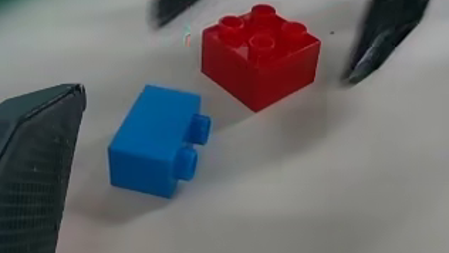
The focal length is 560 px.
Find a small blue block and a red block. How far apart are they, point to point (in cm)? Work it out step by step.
Small blue block: at (152, 154), depth: about 15.9 cm
Red block: at (259, 54), depth: about 19.4 cm
Offset in the image plane: about 4.3 cm
Depth offset = 19.4 - 15.9 = 3.5 cm
Straight-line distance = sqrt(offset in the image plane^2 + depth offset^2) = sqrt(4.3^2 + 3.5^2) = 5.5 cm
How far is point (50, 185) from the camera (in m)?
0.085
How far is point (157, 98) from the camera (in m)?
0.179
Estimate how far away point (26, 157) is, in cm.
7.5
